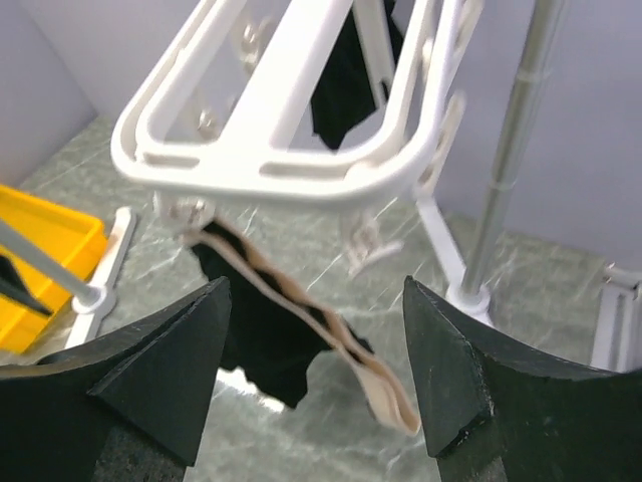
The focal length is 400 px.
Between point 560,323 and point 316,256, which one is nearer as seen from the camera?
point 560,323

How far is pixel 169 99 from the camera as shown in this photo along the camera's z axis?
17.7 cm

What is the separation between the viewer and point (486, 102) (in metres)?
0.490

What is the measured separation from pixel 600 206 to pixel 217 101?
654 millimetres

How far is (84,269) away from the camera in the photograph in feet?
2.169

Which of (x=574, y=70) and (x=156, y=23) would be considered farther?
(x=156, y=23)

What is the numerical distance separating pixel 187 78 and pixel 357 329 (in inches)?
17.40

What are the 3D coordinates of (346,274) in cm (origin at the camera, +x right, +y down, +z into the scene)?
(2.8, 5.6, 61.5)

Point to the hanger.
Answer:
(292,288)

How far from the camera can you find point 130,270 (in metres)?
0.679

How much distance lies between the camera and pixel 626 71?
392 mm

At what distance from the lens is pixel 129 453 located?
0.077m

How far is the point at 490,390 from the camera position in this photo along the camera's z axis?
0.067m

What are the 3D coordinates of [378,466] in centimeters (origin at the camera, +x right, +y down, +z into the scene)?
(5.9, 26.9, 46.3)

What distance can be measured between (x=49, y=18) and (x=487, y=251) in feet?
3.048

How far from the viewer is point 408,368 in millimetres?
523

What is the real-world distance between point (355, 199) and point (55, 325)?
69.4 centimetres

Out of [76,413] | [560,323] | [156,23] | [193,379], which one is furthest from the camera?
[156,23]
